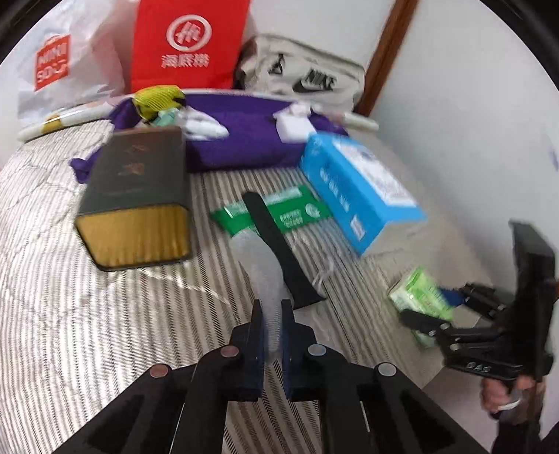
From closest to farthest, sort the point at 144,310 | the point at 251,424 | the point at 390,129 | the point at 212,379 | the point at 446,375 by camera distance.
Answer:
the point at 212,379, the point at 251,424, the point at 144,310, the point at 446,375, the point at 390,129

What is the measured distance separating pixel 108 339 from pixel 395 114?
858 millimetres

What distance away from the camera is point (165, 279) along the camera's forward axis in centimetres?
15.2

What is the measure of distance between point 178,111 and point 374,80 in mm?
705

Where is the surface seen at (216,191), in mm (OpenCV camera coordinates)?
(-66, -38, 232)

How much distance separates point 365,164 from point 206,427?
270 millimetres

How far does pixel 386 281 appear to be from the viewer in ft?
0.710

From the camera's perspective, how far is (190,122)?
26.0 cm

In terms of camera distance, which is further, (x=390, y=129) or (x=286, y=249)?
(x=390, y=129)

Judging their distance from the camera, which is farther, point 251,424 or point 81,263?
point 81,263

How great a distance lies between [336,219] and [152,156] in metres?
0.195

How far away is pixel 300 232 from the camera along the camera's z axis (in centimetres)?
22.4

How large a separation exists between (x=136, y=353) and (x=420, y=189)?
0.555 meters

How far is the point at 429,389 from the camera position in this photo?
140 millimetres

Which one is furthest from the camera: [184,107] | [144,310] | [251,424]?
[184,107]

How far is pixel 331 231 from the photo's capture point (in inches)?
9.41

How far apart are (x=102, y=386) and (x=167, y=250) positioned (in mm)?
111

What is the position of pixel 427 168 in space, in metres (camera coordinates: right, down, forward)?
(0.451, -0.191, 0.573)

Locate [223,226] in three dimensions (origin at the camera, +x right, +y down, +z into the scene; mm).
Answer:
(-50, -1, 200)

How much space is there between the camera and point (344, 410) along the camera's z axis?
4.3 centimetres

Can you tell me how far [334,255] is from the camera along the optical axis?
0.217m

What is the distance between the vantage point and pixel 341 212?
23.8 centimetres
